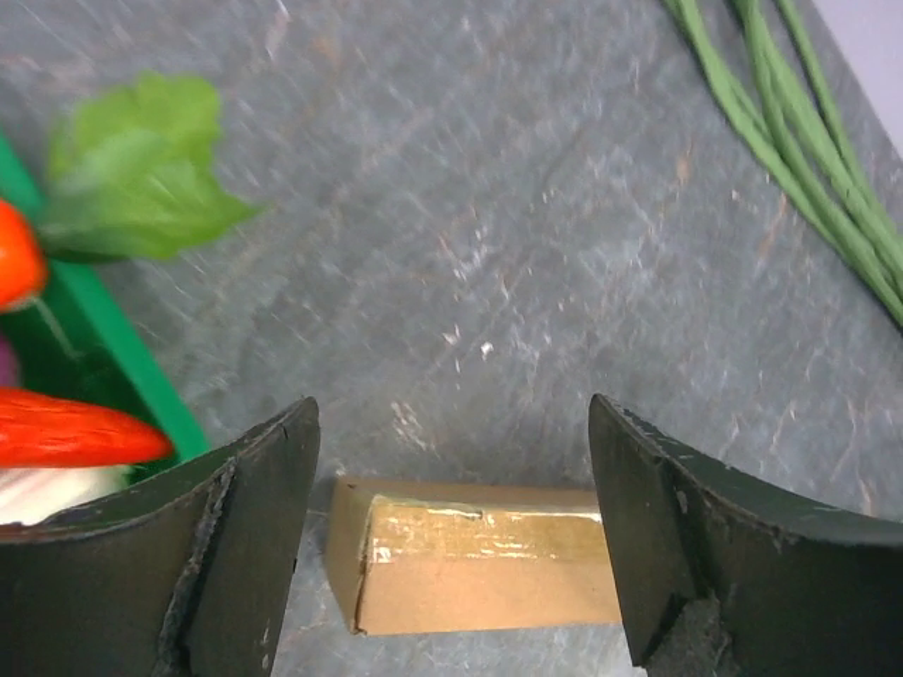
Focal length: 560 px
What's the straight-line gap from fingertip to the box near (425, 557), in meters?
0.108

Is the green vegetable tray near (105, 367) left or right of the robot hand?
left

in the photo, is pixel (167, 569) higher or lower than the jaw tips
lower

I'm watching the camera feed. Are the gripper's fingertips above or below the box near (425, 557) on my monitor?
above

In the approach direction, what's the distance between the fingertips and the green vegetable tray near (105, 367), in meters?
0.071

